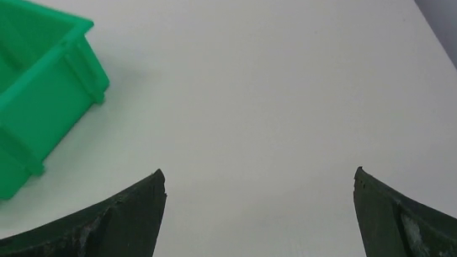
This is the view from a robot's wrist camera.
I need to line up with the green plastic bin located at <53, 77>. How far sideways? Estimate: 17.7 centimetres left.
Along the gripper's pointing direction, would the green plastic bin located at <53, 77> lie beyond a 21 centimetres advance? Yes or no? No.
